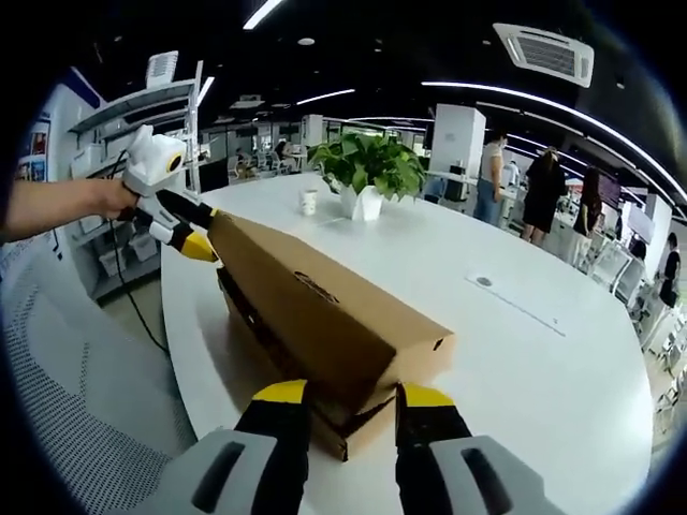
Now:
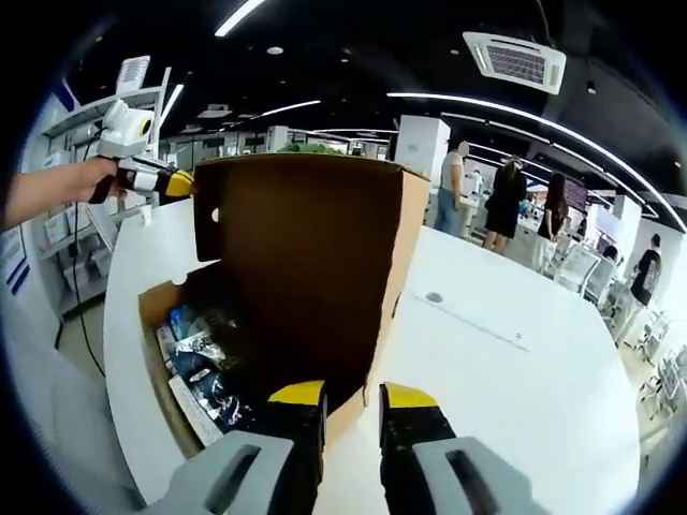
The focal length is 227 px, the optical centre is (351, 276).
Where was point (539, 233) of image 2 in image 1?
[575, 228]
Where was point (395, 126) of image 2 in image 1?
[431, 114]
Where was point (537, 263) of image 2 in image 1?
[572, 258]
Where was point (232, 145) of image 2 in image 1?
[266, 134]
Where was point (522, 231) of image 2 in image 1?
[558, 225]
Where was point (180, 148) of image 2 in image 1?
[213, 138]
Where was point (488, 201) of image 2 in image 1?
[527, 194]
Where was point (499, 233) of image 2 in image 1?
[536, 227]
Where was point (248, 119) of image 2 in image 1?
[282, 108]
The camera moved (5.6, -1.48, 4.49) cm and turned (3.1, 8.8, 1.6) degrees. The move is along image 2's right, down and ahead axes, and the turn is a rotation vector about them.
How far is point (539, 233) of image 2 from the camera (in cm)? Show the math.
Same point in image 1: (575, 228)
Lens distortion: too large to triangulate
Depth ~ 196.5 cm
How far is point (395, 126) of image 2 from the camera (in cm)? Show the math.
Same point in image 1: (431, 114)
Lens distortion: too large to triangulate
Depth ~ 507.9 cm
